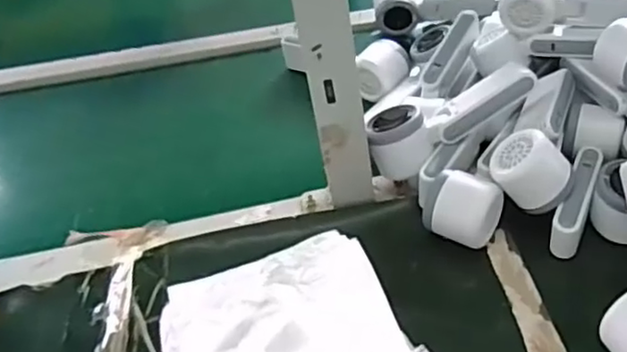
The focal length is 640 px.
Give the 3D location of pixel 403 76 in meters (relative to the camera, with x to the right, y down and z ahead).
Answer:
(0.106, -0.114, 0.722)

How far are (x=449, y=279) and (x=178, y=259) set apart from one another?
231 millimetres

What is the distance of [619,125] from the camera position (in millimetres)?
551

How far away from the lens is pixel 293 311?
0.471m

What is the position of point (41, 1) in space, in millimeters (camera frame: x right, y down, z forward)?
(-770, -517, 1999)

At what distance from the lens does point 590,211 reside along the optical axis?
54.6 cm

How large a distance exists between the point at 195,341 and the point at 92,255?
21.5cm

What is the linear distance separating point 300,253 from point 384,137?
139mm

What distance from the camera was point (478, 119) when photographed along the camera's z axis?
573mm

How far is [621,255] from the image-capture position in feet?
1.748

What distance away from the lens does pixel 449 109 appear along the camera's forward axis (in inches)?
23.26

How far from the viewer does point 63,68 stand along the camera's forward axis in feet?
3.032

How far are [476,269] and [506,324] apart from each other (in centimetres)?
5.7

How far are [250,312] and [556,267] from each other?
27.4 cm

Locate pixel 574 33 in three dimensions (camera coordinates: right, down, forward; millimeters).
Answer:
(271, -147, 619)

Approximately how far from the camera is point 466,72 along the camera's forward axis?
672 millimetres

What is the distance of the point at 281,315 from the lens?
47.0 centimetres
